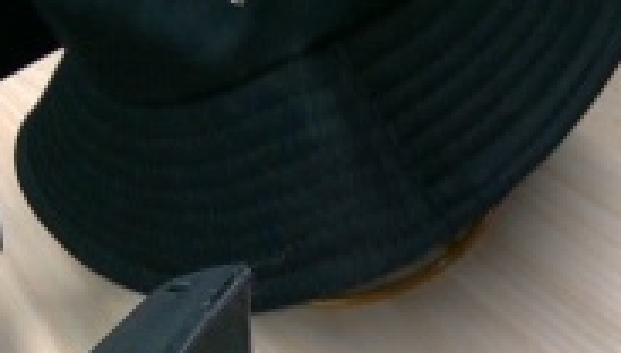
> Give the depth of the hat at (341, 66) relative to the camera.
Around 21.5 cm.
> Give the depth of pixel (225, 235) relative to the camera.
About 23.3 cm from the camera.
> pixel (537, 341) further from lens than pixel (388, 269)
yes
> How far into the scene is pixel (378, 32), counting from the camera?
The camera is 22.4 cm from pixel (378, 32).
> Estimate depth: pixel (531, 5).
About 24.2 cm from the camera.
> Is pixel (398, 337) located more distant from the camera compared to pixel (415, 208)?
yes
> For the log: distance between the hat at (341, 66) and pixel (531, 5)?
Looks like 7.4 cm.
